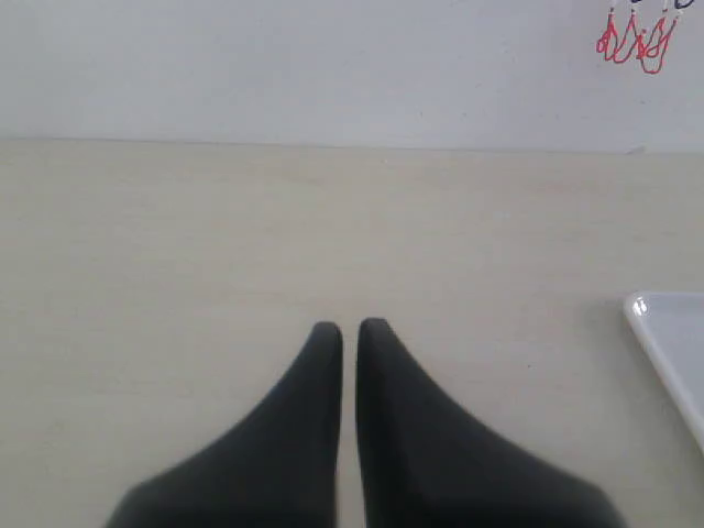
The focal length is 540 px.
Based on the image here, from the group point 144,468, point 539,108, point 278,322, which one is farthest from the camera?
point 539,108

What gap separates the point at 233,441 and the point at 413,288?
0.38 metres

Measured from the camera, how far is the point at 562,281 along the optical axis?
1.500 ft

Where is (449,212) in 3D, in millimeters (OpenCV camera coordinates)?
(101, -27, 551)

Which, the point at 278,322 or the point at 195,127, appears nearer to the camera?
the point at 278,322

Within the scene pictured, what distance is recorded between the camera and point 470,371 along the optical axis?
36.9cm

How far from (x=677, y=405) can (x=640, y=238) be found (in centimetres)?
21.0

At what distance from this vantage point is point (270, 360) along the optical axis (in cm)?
37.5

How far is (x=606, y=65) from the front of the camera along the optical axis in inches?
24.05

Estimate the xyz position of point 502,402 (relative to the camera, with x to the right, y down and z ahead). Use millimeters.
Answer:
(97, 104, 348)

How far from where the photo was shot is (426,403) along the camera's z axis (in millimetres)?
81

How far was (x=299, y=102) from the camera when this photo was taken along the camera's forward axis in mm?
645

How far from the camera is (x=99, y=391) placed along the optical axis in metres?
0.35

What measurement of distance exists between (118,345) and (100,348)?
0.01 m

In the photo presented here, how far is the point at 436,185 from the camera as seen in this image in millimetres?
602

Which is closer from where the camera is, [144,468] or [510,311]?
[144,468]

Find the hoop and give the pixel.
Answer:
(636, 39)

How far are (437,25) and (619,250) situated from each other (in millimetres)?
299
